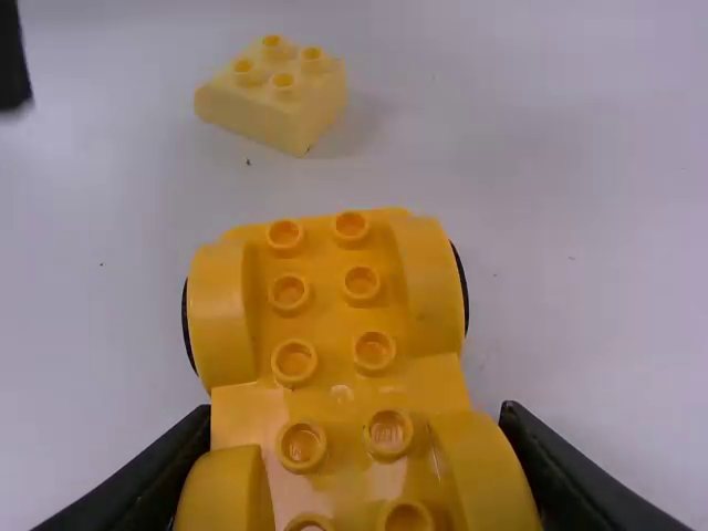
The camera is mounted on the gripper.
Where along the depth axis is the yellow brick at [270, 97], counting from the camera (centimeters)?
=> 14.4 centimeters
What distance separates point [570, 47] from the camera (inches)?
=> 7.2 inches
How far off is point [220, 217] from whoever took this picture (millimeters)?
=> 140 millimeters
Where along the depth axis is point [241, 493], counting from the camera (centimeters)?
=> 7.1 centimeters
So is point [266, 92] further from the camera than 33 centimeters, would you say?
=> No
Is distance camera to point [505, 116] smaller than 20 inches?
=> Yes
